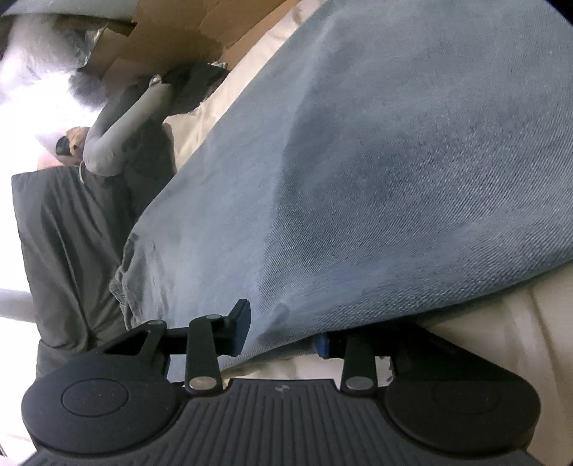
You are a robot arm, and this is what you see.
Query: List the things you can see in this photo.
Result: A black gripper, a large blue-grey cloth, a pale surface, some dark fabric and a piece of brown cardboard.
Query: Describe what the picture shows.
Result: A black two-fingered gripper reaches toward a large blue-grey cloth lying on a pale surface, with dark fabric and other items in the background.
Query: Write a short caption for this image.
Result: Black gripper at the edge of blue-grey fabric
Query: What's the range from the camera to the dark garment at (x=64, y=233) in m?
Result: 0.50 metres
